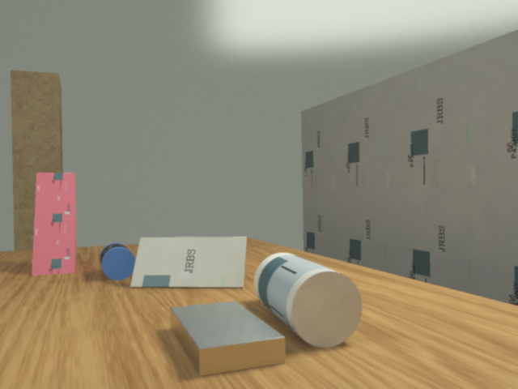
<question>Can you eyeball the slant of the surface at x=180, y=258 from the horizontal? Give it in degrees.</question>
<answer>around 56 degrees</answer>
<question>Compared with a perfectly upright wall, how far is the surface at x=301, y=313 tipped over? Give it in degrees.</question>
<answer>around 0 degrees</answer>
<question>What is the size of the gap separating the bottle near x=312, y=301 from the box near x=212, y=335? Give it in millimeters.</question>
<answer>around 19 millimetres</answer>
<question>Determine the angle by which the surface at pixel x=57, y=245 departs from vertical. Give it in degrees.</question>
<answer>around 29 degrees</answer>
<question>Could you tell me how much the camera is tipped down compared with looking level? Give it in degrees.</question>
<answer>around 0 degrees</answer>
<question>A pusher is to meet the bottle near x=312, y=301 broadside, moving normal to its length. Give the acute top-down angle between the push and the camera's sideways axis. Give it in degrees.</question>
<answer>around 15 degrees</answer>
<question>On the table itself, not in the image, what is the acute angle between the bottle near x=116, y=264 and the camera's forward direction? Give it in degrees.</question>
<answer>around 21 degrees</answer>
